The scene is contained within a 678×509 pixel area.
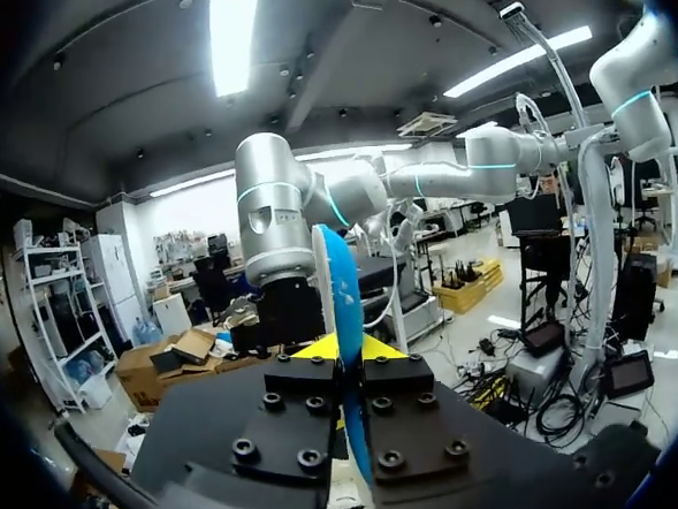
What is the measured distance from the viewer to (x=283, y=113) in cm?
385.6

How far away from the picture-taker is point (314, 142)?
178.37 inches

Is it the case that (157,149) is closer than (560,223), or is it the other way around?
(560,223)

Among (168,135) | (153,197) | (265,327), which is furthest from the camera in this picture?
(153,197)

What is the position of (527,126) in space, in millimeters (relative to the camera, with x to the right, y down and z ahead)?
(630, -429, 545)

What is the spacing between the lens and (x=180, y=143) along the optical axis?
140.74 inches

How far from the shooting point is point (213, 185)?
4302mm

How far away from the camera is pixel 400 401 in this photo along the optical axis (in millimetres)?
69

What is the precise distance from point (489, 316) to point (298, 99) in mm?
3724

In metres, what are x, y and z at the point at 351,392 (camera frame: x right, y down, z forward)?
(0.005, 0.060, 0.094)

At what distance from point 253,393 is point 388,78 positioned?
461.2cm

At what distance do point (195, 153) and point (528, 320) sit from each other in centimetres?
537.6

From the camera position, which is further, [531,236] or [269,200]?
[531,236]

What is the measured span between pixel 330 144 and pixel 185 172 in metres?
2.958

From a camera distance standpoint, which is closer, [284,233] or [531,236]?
[284,233]

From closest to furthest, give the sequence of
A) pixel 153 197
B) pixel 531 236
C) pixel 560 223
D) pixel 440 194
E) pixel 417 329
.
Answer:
pixel 440 194
pixel 560 223
pixel 531 236
pixel 417 329
pixel 153 197

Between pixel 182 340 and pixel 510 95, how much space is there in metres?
5.750

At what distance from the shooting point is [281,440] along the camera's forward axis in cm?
5.2

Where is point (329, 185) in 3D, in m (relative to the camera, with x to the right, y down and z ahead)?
(-0.016, -0.116, 0.402)

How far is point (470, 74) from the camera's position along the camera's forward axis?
2222 millimetres

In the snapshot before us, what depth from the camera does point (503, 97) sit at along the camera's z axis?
3.128 metres

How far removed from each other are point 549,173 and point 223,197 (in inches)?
195.42

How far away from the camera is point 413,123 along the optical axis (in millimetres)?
4474
